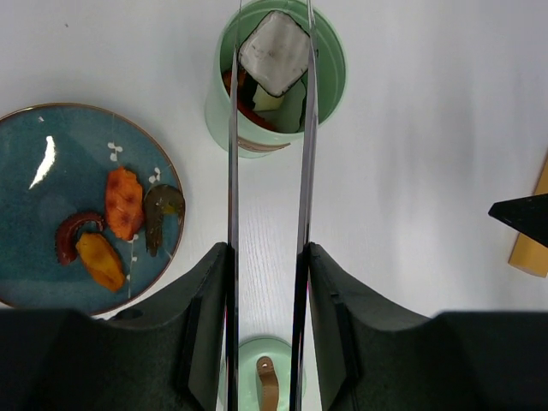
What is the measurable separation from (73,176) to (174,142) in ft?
0.362

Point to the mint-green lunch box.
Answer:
(221, 120)

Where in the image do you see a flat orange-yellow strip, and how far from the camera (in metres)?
(531, 248), 0.491 metres

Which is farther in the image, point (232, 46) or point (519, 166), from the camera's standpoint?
point (519, 166)

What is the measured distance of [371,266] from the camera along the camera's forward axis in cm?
44.7

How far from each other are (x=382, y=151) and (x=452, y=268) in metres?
0.201

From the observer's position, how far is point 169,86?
1.230ft

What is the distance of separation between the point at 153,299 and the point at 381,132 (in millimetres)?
416

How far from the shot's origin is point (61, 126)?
332 mm

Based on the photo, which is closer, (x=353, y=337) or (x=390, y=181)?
(x=353, y=337)

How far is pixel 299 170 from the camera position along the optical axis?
1.368ft

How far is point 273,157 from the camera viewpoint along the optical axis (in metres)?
0.408

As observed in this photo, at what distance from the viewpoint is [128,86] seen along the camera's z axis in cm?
36.4

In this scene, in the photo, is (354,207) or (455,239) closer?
(354,207)

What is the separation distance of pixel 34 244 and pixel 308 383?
0.358 metres

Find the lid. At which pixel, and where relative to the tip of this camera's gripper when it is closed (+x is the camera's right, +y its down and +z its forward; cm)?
(248, 353), offset (-3.0, 15.2, 24.4)

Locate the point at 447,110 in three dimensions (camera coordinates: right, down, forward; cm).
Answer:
(24.3, -13.9, 46.7)

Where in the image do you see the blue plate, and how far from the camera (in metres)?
[34,171], 0.336 metres

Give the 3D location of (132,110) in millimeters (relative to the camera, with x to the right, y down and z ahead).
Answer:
(-158, -109, 366)

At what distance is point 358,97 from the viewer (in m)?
0.433

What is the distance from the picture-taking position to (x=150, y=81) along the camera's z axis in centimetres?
37.0
